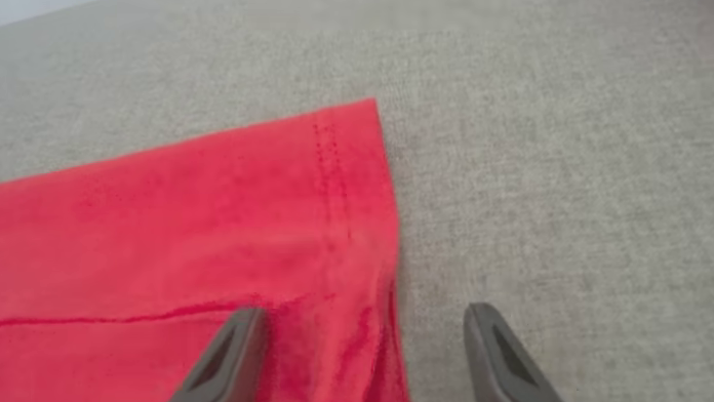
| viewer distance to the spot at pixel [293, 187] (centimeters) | 14.7 |
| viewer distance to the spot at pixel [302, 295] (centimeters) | 11.8 |
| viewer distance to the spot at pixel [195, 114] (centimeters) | 19.2 |
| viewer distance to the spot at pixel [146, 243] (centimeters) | 14.4 |
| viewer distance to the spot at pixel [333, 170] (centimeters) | 14.8 |
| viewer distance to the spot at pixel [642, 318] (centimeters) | 10.0 |
